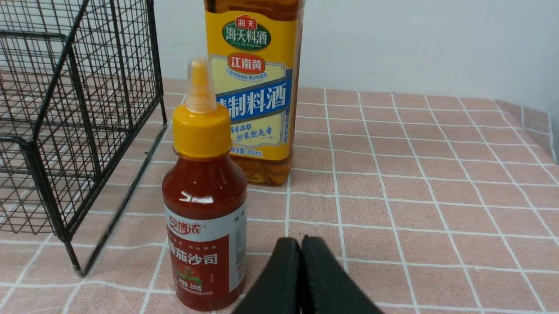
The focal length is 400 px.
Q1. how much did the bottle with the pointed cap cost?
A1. i can't tell what it cost from a photo.

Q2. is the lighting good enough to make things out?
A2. yes, the scene is bright enough to see everything on the surface clearly.

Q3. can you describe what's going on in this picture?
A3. two bottles stand on a brownish tiled surface, a small dark red one with a yellow cap in front of a taller amber one with a blue and yellow label. a black wire mesh basket or rack is on the left, and a dark gripper pokes in from the bottom edge.

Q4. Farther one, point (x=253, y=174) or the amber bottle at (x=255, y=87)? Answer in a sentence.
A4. Point (x=253, y=174), it's more distant.

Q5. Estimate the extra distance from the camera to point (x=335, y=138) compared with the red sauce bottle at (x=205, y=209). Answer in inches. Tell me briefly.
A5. Around 11 in deeper.

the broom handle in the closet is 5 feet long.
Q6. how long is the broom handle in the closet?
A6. it's 5 feet long.

